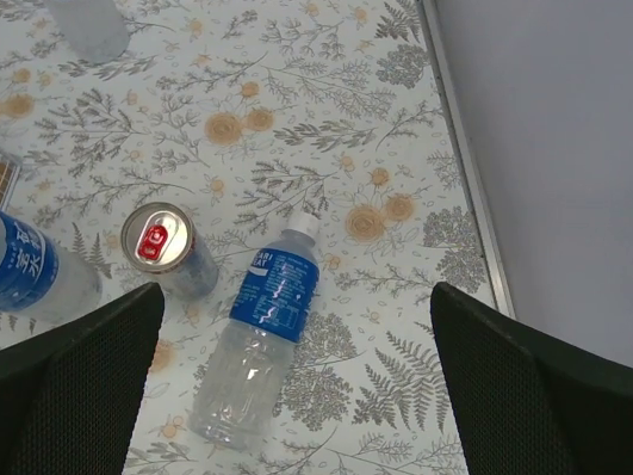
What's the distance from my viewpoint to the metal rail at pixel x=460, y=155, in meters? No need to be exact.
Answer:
0.53 m
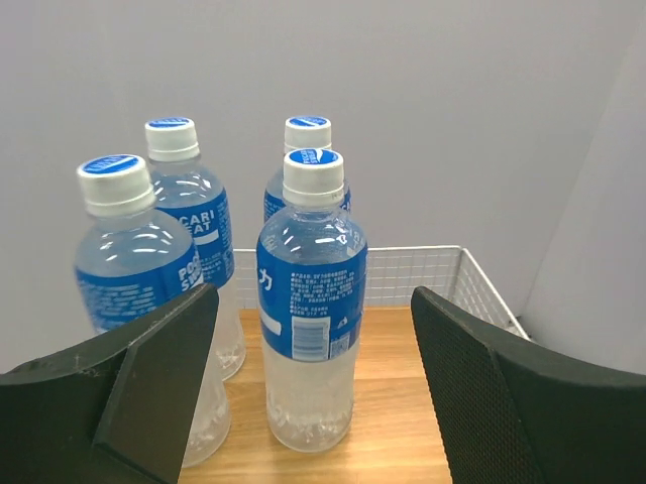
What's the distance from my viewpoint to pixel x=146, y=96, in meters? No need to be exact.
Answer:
0.51 m
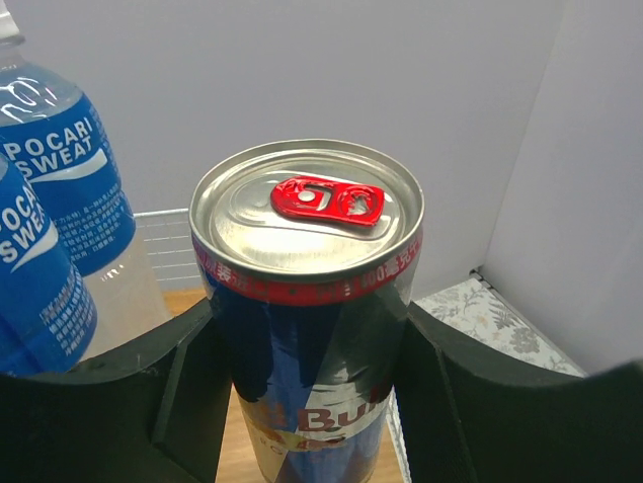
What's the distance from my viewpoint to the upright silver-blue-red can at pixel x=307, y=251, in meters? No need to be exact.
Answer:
0.07 m
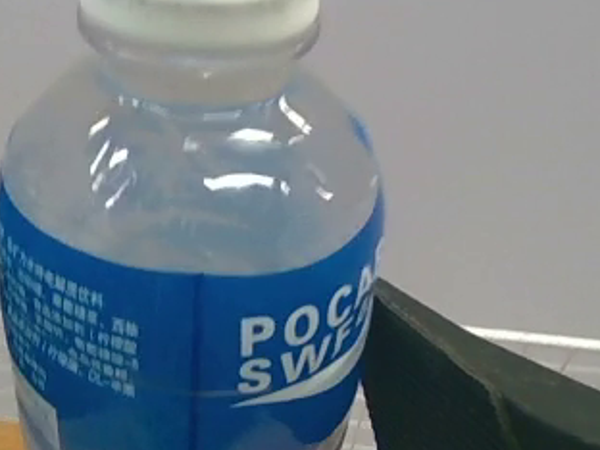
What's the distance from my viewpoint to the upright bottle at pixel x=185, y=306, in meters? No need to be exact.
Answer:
0.10 m
